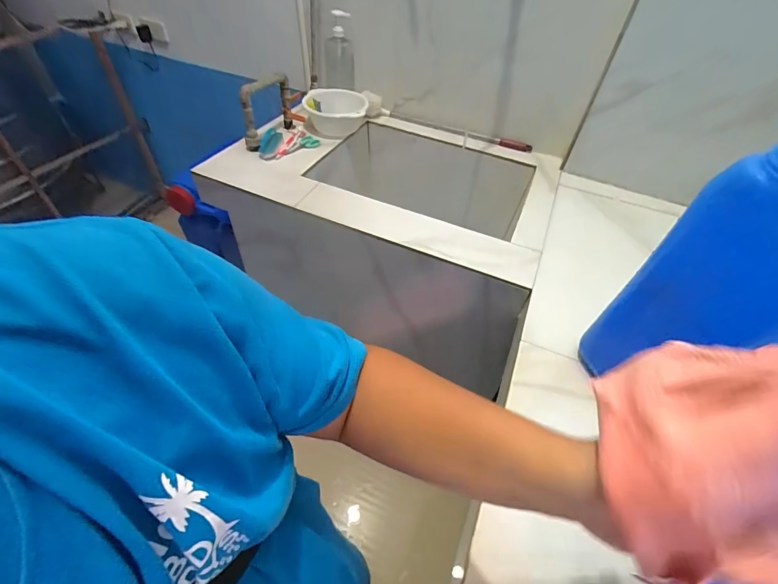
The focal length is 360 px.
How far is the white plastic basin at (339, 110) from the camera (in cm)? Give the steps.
Edge pixels: (301, 105), (368, 105)
Actual span: about 21.6 cm
Span in pixels = 368 - 301 = 67 px
Distance from the camera = focal length * actual span / span in pixels = 360 * 21.6 / 67 = 116.1 cm
